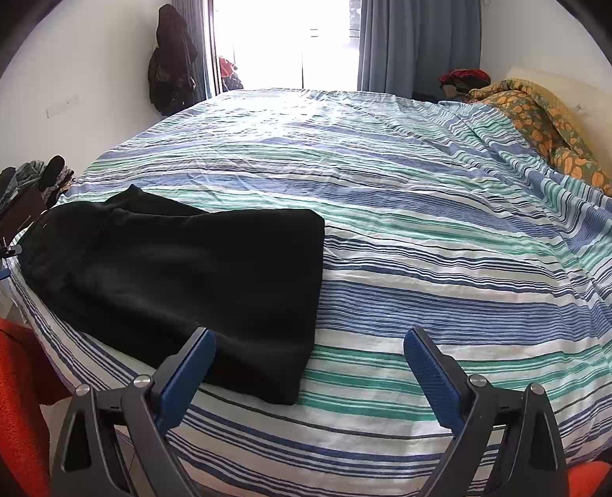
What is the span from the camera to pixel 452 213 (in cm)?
31.1

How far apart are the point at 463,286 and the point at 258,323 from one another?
0.197 metres

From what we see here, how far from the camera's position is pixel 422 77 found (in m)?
1.661

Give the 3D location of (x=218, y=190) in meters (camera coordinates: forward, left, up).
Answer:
(0.364, 0.141, 0.095)

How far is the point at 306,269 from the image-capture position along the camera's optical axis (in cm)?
21.2

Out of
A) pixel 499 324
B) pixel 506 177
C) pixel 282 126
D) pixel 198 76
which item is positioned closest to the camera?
pixel 499 324

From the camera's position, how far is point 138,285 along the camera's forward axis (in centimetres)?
19.9

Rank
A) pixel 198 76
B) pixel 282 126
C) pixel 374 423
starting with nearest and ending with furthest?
pixel 374 423, pixel 282 126, pixel 198 76

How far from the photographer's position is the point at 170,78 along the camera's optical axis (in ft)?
5.456

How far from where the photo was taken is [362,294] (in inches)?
8.06

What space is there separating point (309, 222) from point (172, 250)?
0.151 m

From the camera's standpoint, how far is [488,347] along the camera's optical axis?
0.487 feet

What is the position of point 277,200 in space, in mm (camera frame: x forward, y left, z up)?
(331, 40, 68)

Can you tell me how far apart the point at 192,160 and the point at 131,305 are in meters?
0.400

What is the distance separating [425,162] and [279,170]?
331 millimetres

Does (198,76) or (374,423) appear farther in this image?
(198,76)

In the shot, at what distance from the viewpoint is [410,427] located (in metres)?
0.113

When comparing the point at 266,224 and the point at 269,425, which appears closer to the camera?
the point at 269,425

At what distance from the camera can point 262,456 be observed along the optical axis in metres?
0.105

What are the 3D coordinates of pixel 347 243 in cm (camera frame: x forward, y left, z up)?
(25.8, -4.5, 0.5)

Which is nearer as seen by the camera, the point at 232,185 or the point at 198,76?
the point at 232,185

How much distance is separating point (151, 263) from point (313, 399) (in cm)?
20.9

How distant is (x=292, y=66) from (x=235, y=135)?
2377 mm
